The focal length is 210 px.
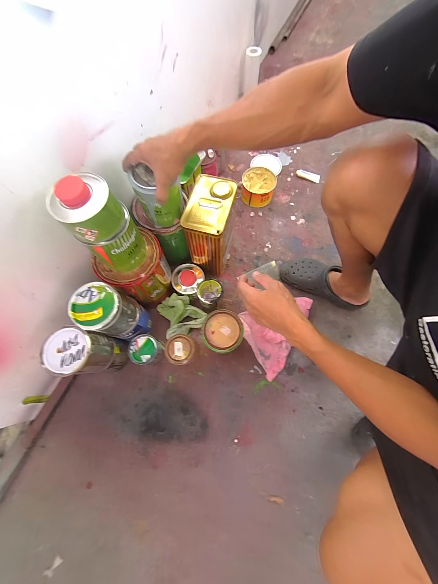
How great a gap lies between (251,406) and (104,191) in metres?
0.61

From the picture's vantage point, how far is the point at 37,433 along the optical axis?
573mm

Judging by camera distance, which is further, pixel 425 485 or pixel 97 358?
pixel 97 358

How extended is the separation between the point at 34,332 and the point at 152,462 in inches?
17.15

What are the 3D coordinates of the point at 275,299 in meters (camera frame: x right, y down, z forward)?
(0.098, 0.013, 0.374)

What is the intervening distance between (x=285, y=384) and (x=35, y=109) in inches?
31.20

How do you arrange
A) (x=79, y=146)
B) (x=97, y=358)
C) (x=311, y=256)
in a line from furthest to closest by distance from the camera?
(x=311, y=256), (x=97, y=358), (x=79, y=146)

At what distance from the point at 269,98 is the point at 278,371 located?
60.9 centimetres

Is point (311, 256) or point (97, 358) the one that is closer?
point (97, 358)

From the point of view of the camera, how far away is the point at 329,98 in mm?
262

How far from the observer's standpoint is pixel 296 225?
800 millimetres

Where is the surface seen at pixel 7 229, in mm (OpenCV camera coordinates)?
(-366, -108, 372)

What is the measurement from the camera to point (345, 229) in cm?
37.7

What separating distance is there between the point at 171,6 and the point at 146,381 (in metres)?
1.18

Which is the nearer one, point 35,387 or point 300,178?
point 35,387

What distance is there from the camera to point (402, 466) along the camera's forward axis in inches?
12.44

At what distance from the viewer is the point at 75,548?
1.666ft

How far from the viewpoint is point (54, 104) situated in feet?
1.15

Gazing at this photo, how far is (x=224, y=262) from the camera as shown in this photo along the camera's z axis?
29.32 inches

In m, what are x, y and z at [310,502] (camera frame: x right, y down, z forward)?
(0.228, 0.525, 0.537)

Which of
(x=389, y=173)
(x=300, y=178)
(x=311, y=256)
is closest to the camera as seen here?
(x=389, y=173)

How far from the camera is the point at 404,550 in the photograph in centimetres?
25.7

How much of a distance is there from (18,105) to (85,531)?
34.79 inches
